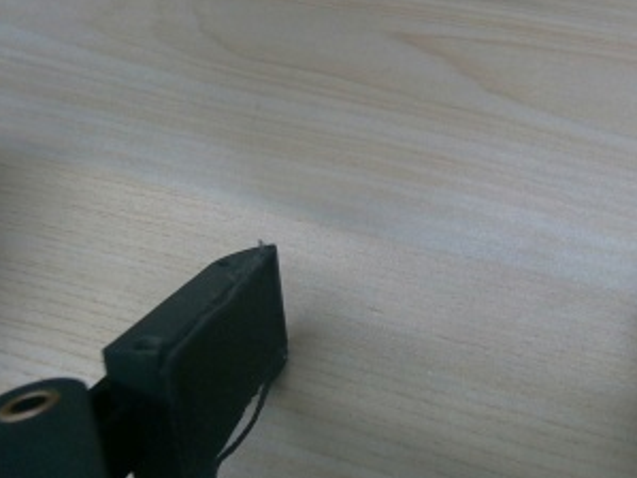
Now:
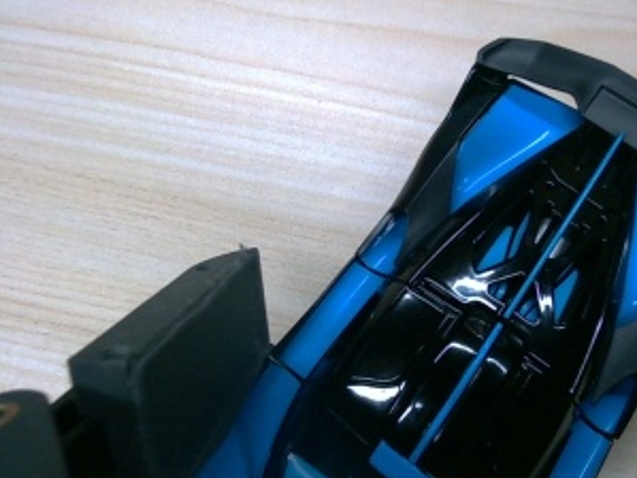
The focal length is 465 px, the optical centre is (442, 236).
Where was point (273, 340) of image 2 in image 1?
on the gripper
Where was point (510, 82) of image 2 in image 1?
out of view
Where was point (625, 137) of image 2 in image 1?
out of view
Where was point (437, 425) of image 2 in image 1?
out of view
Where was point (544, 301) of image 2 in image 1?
out of view
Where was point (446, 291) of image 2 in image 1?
out of view
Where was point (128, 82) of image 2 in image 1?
out of view
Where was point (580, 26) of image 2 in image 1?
out of view
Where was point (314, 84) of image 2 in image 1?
out of view
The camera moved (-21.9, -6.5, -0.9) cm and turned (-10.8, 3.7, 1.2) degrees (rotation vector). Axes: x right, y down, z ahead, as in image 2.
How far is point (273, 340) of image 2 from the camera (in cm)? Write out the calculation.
Same point in image 1: it moves with the camera, so can't triangulate
Depth ~ 11.4 cm
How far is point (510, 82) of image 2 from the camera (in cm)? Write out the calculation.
Same point in image 1: out of view, so can't triangulate
Depth ~ 8.6 cm
